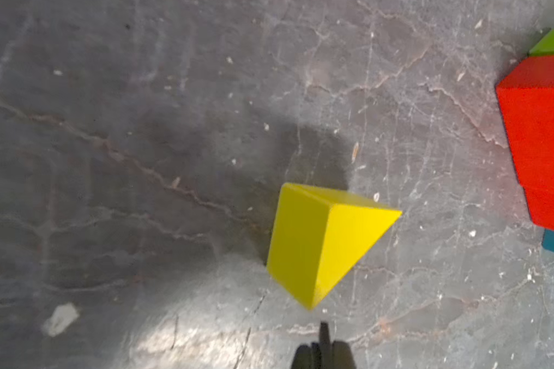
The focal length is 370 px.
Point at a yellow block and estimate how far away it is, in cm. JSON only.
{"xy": [331, 223], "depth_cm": 9.9}
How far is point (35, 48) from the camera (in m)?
0.08
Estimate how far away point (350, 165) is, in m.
0.14
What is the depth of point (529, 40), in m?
0.19
